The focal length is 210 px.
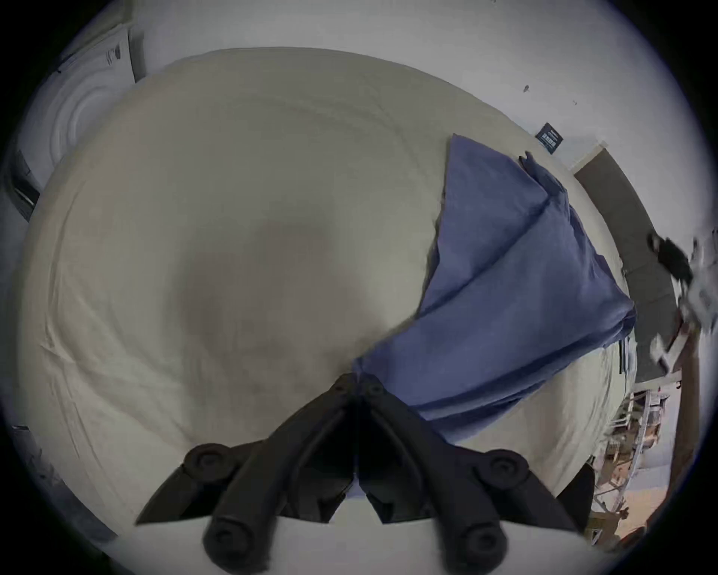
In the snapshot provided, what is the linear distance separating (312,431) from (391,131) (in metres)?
0.274

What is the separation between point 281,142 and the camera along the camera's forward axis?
6.40 inches

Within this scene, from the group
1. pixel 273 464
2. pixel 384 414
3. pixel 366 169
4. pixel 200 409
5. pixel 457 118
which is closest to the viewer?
pixel 273 464

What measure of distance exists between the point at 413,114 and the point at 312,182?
21.1 cm

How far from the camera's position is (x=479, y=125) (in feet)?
1.003

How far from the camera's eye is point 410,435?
0.061 metres

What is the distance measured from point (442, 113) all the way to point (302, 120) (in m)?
0.256

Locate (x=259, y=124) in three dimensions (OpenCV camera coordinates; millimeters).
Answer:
(-105, -171, 163)

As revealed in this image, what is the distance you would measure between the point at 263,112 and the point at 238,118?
2.9 centimetres

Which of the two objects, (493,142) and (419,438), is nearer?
(419,438)

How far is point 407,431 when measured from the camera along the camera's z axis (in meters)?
0.062

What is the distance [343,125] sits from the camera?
18.6 cm

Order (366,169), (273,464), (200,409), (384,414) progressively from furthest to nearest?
(366,169) → (200,409) → (384,414) → (273,464)

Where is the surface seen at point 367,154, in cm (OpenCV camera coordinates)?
(0.7, -13.1, 18.1)

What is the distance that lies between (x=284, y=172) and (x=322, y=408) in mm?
174

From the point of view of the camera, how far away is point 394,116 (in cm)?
21.6

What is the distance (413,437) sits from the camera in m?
0.060

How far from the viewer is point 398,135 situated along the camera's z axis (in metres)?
0.201

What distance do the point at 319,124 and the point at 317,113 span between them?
2.6 centimetres

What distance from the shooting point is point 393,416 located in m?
0.071

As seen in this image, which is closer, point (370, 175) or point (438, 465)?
point (438, 465)

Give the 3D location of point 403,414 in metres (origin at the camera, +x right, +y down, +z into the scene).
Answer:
(0.017, 0.049, 0.073)

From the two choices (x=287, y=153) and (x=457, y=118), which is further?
(x=457, y=118)
